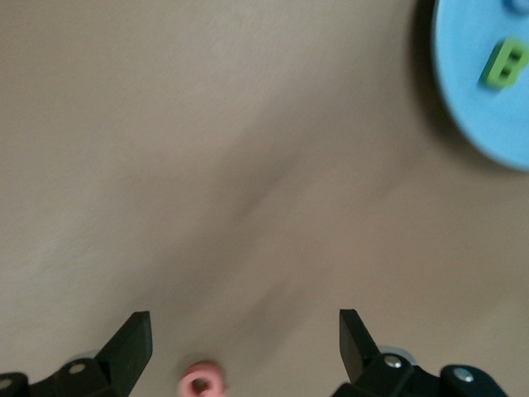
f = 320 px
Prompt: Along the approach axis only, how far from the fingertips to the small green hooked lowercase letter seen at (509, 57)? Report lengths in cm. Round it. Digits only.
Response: 8

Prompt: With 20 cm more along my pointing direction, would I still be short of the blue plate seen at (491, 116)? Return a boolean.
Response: False

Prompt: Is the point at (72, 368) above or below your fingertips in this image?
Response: Below

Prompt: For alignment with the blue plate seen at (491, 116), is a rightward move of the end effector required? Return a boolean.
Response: True

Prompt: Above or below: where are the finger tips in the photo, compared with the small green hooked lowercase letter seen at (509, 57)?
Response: Below

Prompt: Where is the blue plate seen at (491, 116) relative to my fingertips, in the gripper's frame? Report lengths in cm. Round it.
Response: 18 right, 11 up, 8 forward

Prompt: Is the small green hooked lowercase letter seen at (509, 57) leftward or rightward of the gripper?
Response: right

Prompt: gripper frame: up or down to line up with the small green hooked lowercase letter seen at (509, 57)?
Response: up

